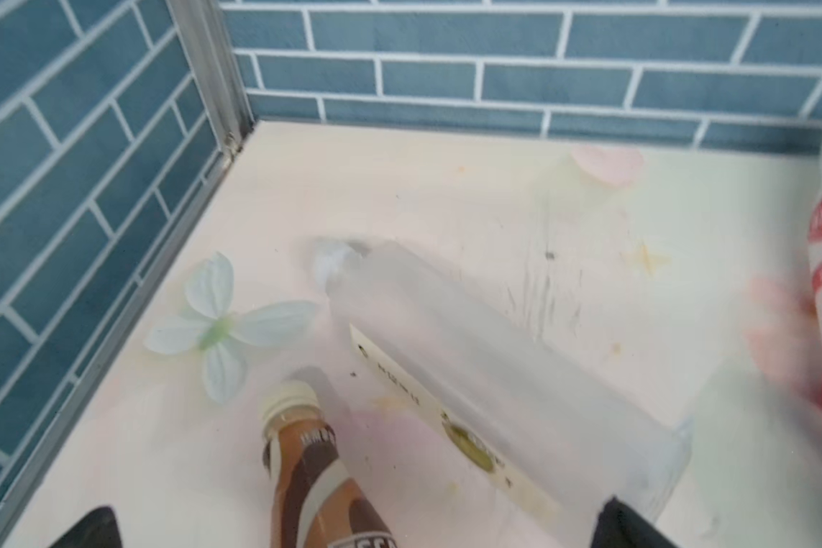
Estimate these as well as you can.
From the fingertips, the distance to the yellow cap near (293, 393) comes to 0.178 m.
